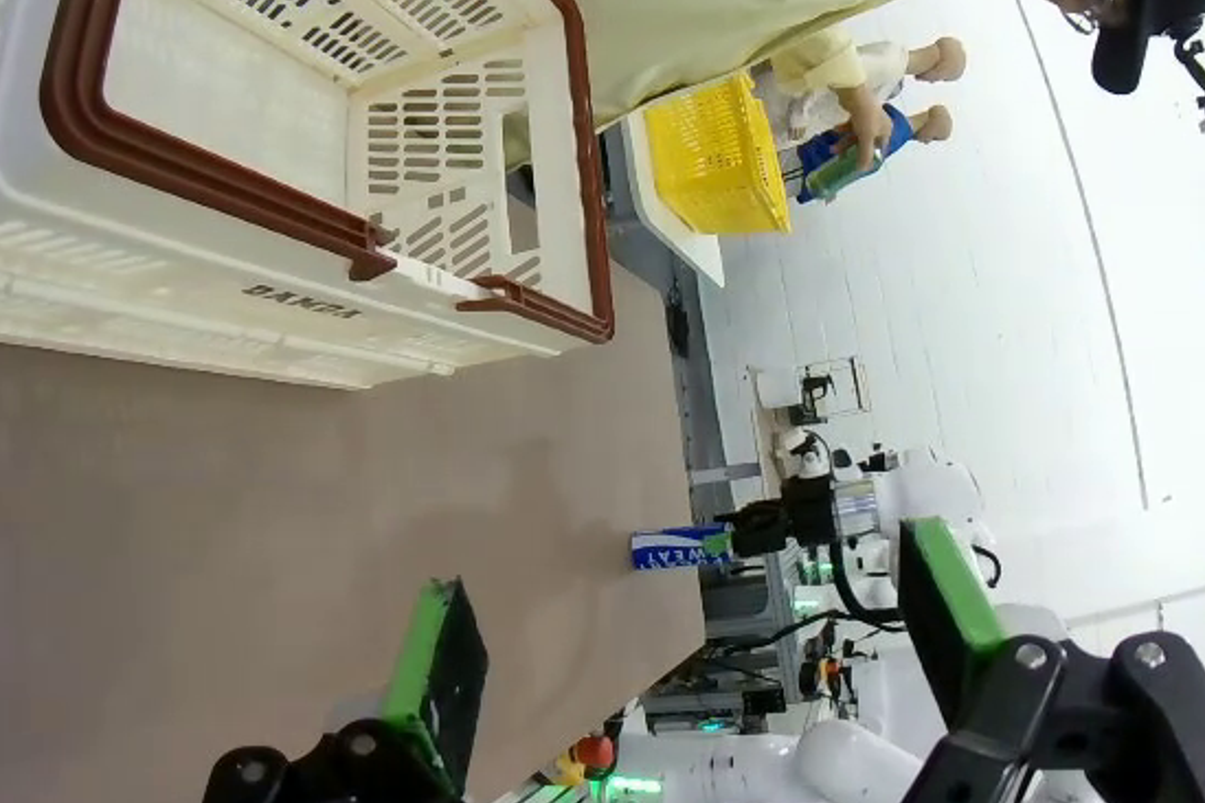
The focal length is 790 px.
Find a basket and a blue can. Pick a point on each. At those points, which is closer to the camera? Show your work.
Basket: pixel (718, 176), depth ≈ 146.8 cm
Blue can: pixel (690, 545), depth ≈ 98.7 cm
Compare the depths: 98.7 < 146.8
Answer: blue can
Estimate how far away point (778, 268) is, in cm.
464.2
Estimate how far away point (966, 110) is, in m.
4.314
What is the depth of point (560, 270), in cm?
50.1
